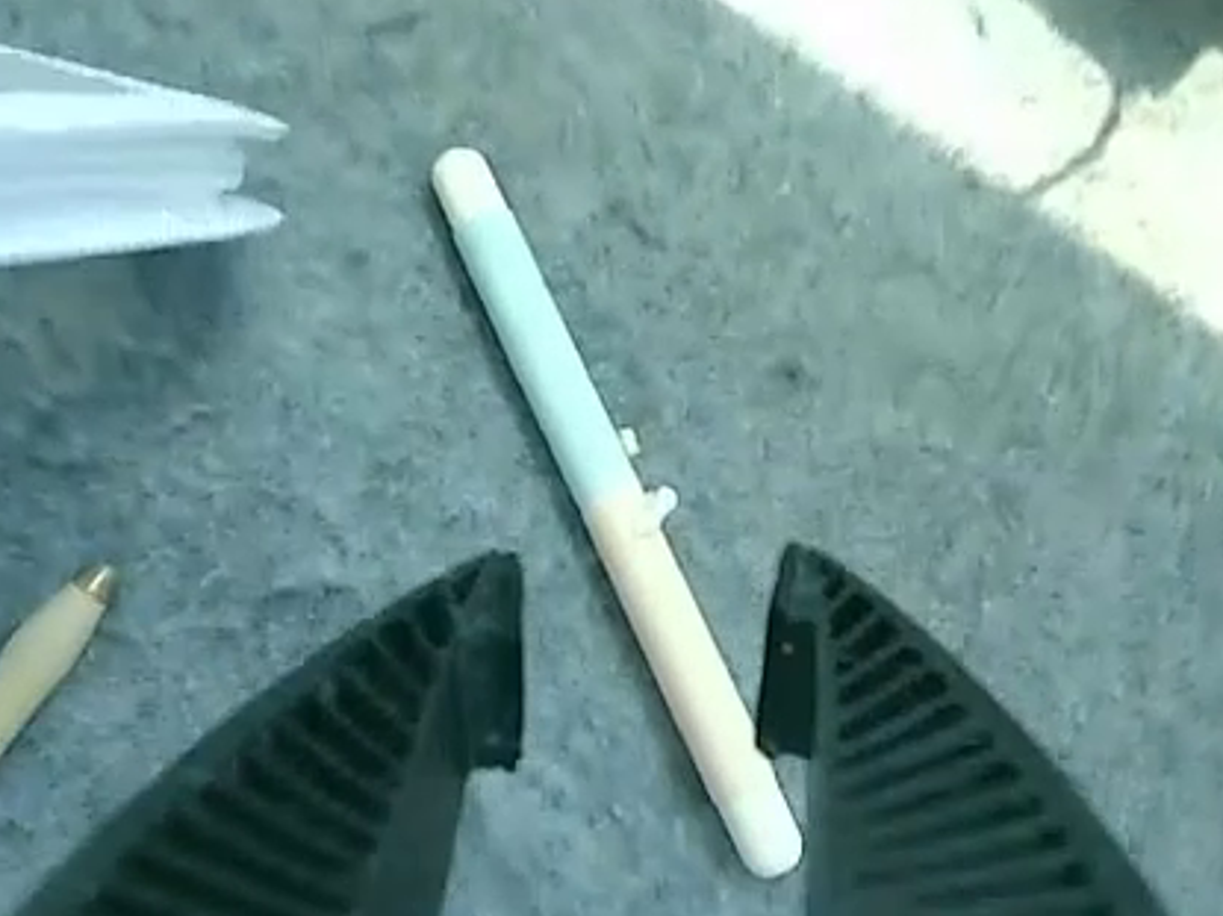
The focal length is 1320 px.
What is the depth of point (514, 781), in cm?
23.3
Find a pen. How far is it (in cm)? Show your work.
Pixel: (558, 396)
Endpoints: (461, 147), (794, 866)
Apparent size = √((794 − 461)² + (866 − 147)²) = 792 px
Real size ≈ 14.2 cm
Depth = focal length × real size / apparent size = 1320 × 14.2 / 792 = 23.7 cm
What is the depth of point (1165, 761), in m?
0.249
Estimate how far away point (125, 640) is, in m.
0.230
